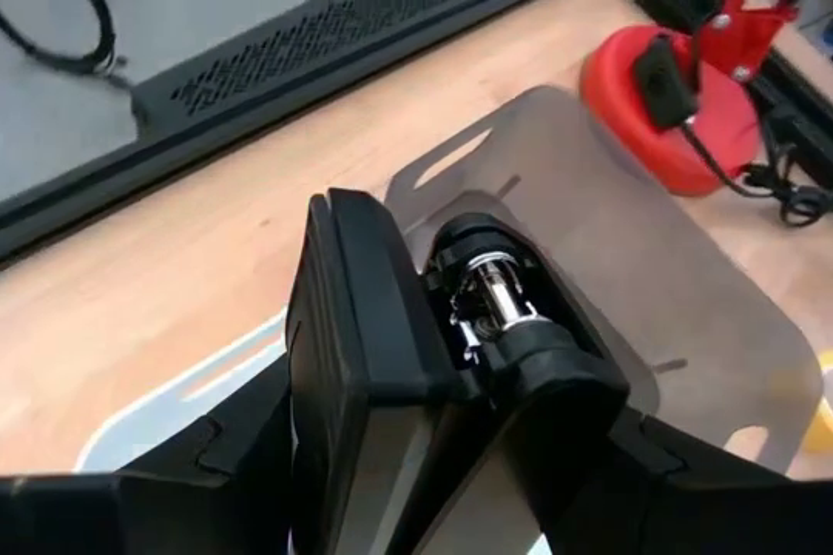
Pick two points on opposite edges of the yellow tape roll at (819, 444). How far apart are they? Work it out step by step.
True size ~ 6.1 cm
Opposite edges: (826, 352), (826, 450)
Size in pixels = 450 - 352 = 98 px
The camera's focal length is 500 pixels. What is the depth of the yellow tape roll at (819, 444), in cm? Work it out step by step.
Depth = focal length * true size / size in pixels = 500 * 6.1 / 98 = 31.1 cm
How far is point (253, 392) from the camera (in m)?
0.084
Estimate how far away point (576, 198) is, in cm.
29.6
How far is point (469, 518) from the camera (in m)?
0.072
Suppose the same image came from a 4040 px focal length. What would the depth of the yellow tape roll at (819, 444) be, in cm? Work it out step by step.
Depth = focal length * true size / size in pixels = 4040 * 6.1 / 98 = 251.5 cm
